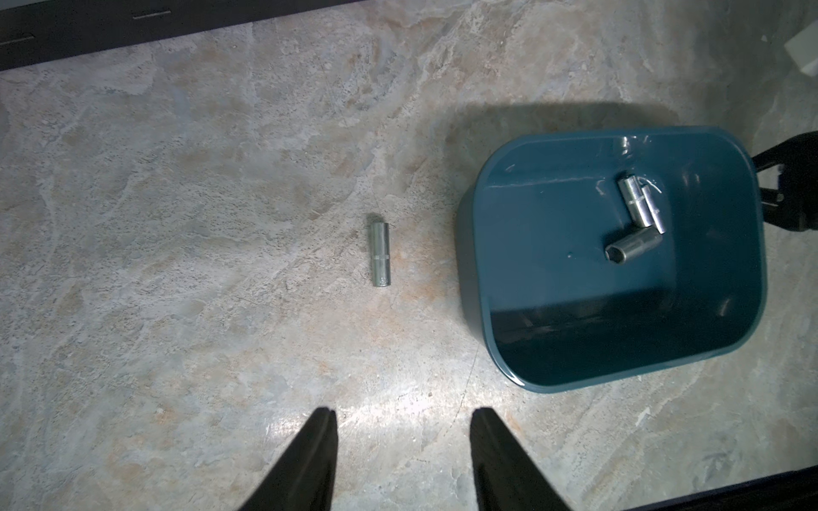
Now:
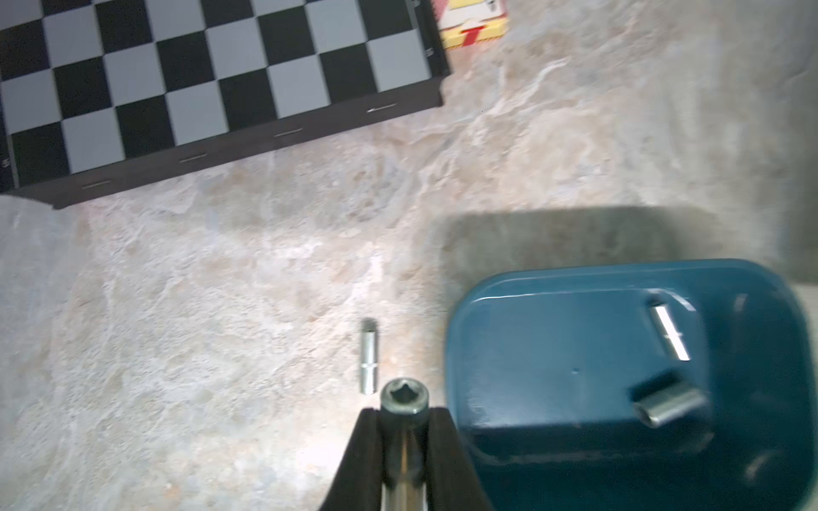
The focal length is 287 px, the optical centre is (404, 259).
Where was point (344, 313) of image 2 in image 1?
[348, 209]
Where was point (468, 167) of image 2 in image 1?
[467, 56]
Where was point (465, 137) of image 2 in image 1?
[463, 24]
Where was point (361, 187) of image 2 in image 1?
[358, 71]
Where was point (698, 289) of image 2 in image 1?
[665, 167]
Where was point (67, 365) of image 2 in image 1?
out of view
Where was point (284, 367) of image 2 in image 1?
[286, 270]
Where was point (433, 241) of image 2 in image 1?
[436, 132]
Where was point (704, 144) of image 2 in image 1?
[669, 46]
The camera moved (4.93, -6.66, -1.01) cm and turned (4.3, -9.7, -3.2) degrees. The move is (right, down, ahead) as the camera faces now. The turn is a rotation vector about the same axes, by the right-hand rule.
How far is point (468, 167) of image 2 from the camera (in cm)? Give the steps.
Same point in image 1: (467, 56)
Lens distortion: small, but non-square pixels can throw off triangulation
Depth ~ 26.3 cm
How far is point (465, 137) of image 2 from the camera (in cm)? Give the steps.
Same point in image 1: (463, 24)
Lens distortion: small, but non-square pixels can throw off triangulation
Depth ~ 26.6 cm
